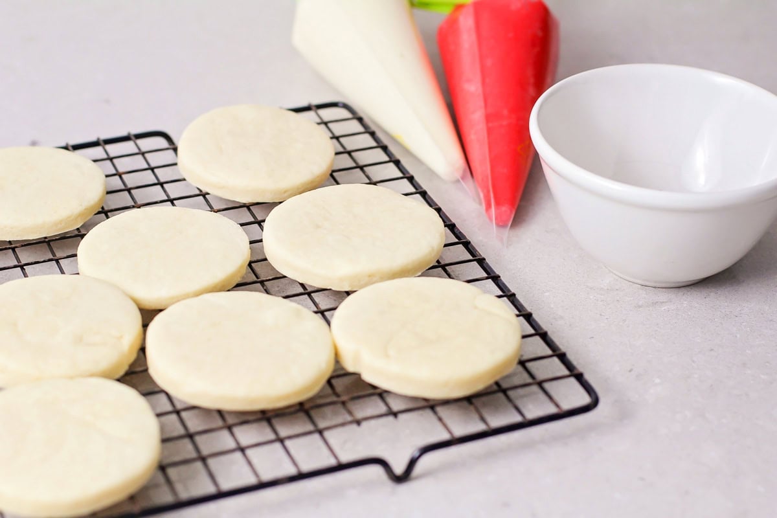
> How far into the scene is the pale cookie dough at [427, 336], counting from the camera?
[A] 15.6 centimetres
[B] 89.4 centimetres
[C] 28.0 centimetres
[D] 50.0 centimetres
D
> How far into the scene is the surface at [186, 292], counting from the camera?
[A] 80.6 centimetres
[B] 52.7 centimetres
B
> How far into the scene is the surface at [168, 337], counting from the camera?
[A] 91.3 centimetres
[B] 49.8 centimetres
B
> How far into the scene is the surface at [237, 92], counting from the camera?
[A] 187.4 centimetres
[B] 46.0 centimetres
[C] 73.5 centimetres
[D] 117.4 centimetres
C
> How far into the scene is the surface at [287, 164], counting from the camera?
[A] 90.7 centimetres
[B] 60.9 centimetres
B
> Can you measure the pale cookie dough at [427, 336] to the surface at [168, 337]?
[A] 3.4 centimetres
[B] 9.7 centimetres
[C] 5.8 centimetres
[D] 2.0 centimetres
B
